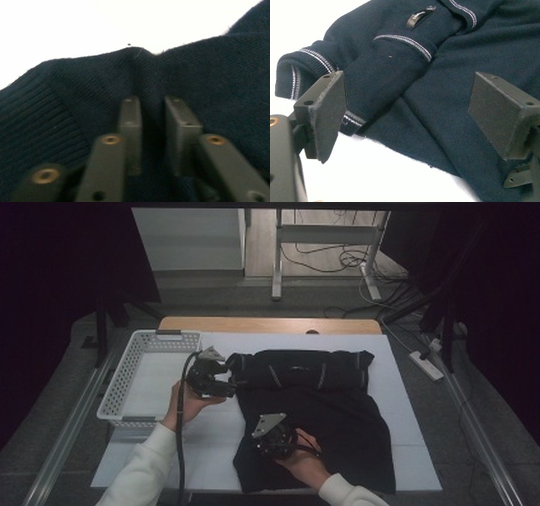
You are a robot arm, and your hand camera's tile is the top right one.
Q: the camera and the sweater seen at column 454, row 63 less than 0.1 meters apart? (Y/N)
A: N
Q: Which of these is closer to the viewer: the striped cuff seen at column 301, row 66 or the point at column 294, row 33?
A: The striped cuff seen at column 301, row 66
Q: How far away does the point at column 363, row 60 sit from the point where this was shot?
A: ~0.207 meters
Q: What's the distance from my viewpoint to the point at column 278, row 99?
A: ~0.207 meters
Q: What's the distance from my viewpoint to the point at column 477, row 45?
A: ~0.283 meters
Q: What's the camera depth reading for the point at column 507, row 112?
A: ~0.085 meters
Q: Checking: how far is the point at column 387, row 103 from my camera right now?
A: ~0.202 meters
